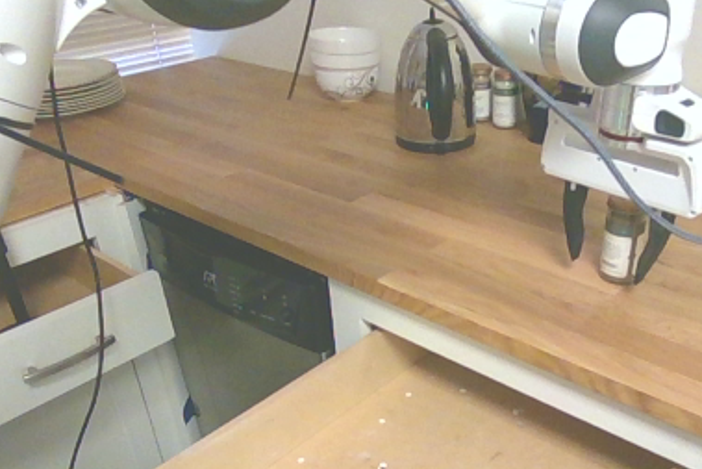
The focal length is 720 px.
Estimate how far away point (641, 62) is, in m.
0.64
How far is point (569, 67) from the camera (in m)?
0.64
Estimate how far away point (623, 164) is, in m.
0.76
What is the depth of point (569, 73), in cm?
64.8
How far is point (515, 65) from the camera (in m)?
0.70
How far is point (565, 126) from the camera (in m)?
0.80
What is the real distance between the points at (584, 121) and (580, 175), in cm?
5.9
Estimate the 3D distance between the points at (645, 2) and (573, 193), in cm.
25.3
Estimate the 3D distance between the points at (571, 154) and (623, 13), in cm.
21.4
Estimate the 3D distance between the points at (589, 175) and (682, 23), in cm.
18.1
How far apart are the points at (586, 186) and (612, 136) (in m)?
0.08
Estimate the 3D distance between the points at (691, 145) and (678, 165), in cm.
3.0
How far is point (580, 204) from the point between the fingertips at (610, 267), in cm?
8.2
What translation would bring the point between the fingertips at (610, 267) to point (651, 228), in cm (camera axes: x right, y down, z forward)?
2.6, -3.7, -6.9
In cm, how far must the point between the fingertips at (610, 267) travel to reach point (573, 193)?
9.7
